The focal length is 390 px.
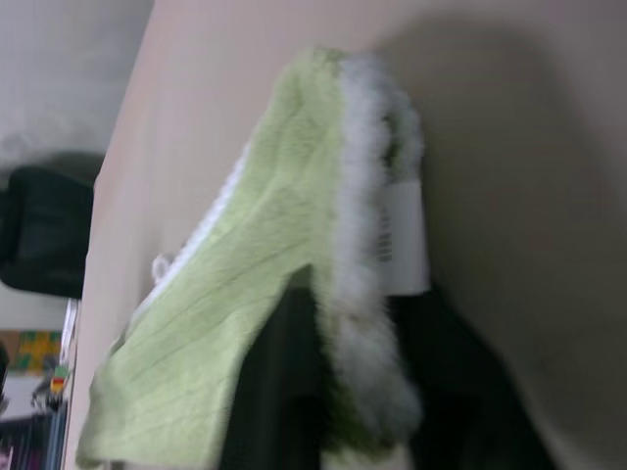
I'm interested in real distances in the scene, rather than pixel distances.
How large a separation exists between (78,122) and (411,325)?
3.544ft

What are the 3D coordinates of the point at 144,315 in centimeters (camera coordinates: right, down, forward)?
(-10.1, 5.0, 23.8)

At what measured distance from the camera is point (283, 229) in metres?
0.11

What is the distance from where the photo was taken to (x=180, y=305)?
17.7cm

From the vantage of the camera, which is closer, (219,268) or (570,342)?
(570,342)

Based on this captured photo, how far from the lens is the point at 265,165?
0.13m

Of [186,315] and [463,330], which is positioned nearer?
[463,330]

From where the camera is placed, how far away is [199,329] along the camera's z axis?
16.1 cm

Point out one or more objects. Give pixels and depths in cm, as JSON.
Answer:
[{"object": "small white label", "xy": [400, 240], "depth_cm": 7.3}]

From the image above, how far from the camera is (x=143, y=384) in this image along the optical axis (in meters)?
0.22

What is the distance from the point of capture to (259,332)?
0.225 feet

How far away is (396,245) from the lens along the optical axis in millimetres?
73

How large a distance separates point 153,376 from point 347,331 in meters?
0.18

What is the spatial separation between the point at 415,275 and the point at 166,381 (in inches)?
6.44

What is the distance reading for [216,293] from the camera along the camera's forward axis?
148mm

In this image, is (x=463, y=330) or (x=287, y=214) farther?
(x=287, y=214)

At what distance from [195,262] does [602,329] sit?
0.15 m

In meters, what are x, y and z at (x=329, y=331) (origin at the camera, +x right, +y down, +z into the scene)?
(0.004, 0.017, 0.067)
